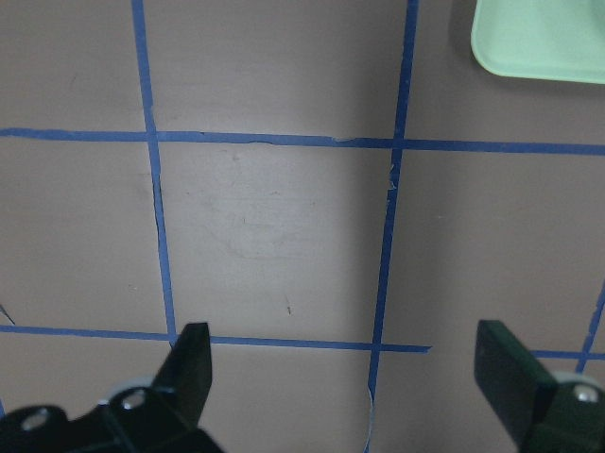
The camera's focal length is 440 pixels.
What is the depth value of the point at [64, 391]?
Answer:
55.7 centimetres
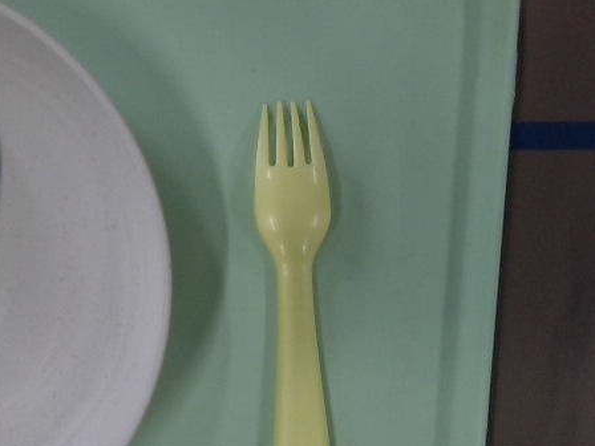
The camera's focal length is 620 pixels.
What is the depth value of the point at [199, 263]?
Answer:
23.4 centimetres
